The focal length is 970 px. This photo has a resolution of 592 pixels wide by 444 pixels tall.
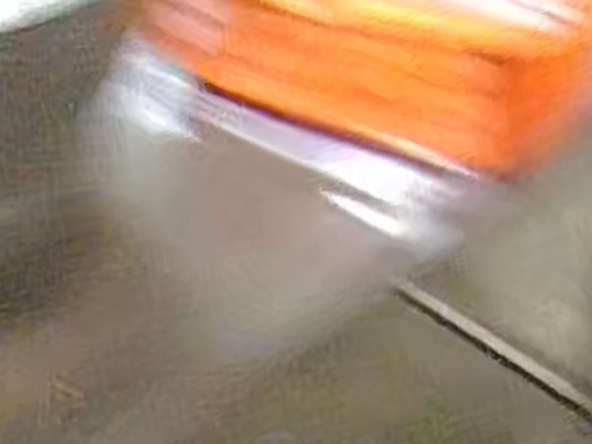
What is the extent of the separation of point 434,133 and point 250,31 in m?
0.23

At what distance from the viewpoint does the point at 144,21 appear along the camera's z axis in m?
1.03

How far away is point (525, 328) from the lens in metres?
1.63

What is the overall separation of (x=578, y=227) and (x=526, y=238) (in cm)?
10.8

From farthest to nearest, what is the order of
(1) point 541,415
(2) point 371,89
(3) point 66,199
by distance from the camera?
(1) point 541,415, (3) point 66,199, (2) point 371,89

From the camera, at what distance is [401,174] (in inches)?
37.75

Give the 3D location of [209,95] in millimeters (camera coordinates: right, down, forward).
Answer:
(-92, -134, 1031)

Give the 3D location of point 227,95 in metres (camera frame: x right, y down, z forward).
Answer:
(-0.073, -0.135, 1.032)

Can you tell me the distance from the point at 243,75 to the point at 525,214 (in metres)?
0.69

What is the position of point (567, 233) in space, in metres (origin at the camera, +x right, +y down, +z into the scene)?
(0.419, 0.017, 1.496)

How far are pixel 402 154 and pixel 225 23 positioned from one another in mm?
235

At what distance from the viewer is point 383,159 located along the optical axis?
96.9cm

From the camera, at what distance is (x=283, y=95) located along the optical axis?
1006 mm

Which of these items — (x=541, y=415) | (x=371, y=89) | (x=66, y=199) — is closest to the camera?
(x=371, y=89)

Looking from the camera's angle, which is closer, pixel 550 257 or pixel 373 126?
pixel 373 126

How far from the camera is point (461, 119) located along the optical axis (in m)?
0.91

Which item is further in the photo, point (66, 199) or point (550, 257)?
point (550, 257)

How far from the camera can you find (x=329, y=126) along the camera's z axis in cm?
99.5

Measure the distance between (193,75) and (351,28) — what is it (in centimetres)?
18.3

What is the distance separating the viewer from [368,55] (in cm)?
95.5

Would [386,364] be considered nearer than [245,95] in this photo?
No

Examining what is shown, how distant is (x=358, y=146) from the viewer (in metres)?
0.98

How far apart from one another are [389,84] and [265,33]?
0.478 feet
